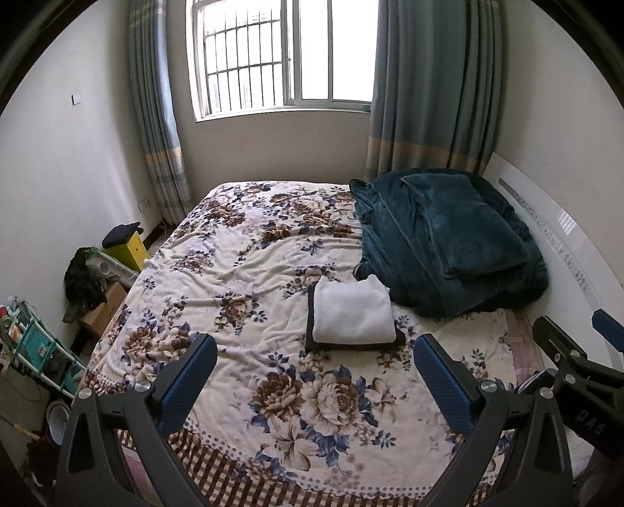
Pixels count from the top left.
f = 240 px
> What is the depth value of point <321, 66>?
~124.3 centimetres
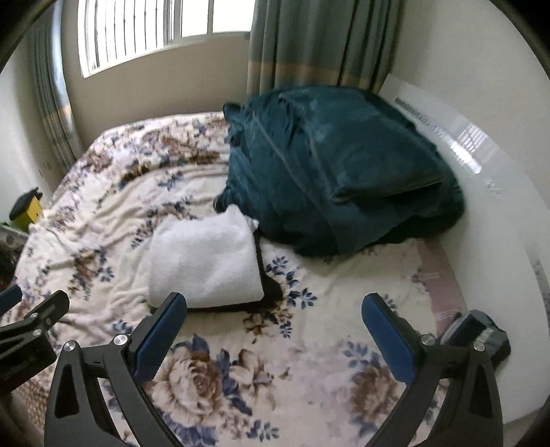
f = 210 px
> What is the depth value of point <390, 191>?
~45.5 centimetres
